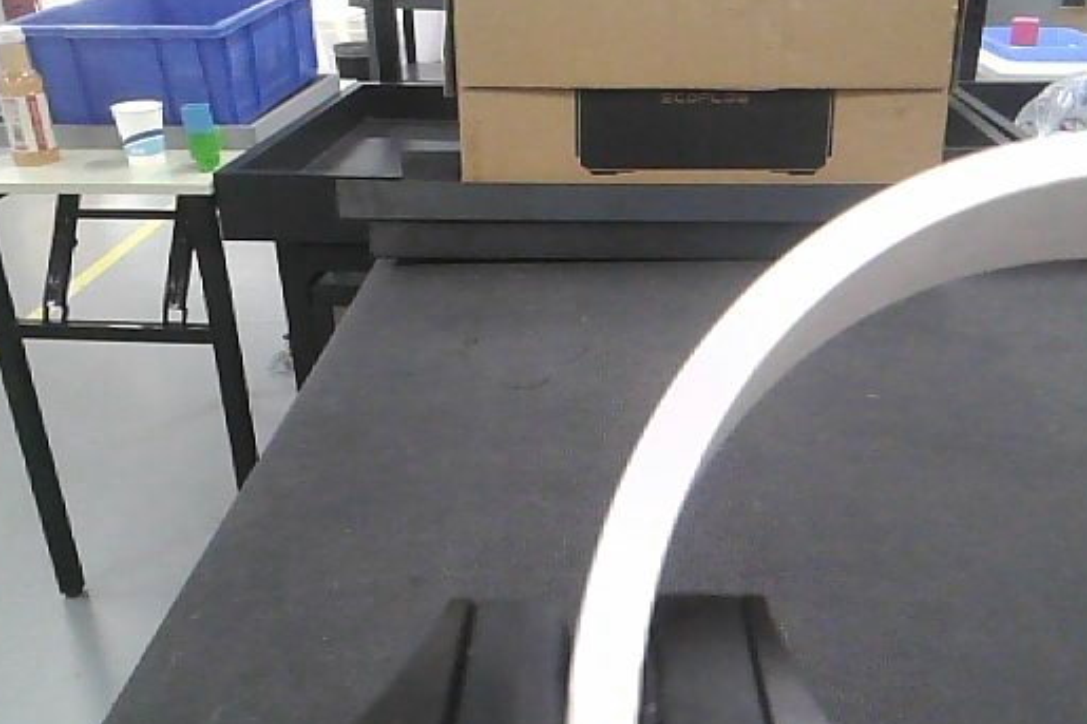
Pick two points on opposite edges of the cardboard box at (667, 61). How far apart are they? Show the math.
Real size: about 45.4 cm
Opposite edges: (454, 64), (949, 58)
Size in the image = sqrt((949 - 454)^2 + (64 - 58)^2) = 495 px
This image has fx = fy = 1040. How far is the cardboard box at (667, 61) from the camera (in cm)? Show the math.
Distance = focal length * real size / size in the image = 1040 * 45.4 / 495 = 95.4 cm
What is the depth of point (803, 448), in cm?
70.4
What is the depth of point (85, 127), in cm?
157.4
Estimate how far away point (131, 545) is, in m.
1.891
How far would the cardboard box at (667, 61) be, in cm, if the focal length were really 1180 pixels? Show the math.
Distance = focal length * real size / size in the image = 1180 * 45.4 / 495 = 108.2 cm
